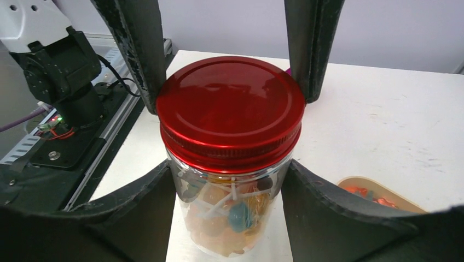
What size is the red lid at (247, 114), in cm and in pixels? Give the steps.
Actual size ~ 5.5 cm
Opposite edges: (158, 114), (302, 114)
Apparent size = 302 - 158 = 144 px
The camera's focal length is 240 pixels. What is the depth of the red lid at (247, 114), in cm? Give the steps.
Depth = focal length * actual size / apparent size = 240 * 5.5 / 144 = 9.2 cm
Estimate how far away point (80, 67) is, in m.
0.320
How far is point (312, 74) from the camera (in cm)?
9.4
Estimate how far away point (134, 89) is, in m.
0.470
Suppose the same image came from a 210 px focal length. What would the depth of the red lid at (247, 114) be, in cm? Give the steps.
Depth = focal length * actual size / apparent size = 210 * 5.5 / 144 = 8.0 cm
